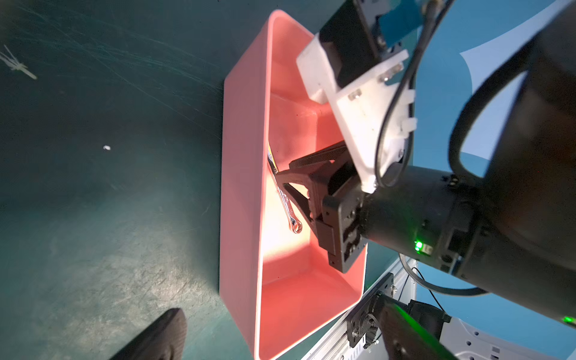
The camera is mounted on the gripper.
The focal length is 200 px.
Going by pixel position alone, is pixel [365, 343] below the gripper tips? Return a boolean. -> True
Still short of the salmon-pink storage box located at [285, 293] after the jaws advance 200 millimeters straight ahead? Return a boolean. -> False
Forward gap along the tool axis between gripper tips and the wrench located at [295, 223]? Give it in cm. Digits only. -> 15.5
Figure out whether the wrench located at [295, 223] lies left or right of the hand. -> right
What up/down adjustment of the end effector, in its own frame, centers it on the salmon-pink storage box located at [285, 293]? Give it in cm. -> 12.1 down
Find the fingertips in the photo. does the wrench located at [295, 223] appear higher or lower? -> Higher
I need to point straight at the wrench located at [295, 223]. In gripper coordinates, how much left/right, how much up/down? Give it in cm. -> 1.3 right, 7.3 down
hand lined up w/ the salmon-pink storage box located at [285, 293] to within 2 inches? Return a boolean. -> False
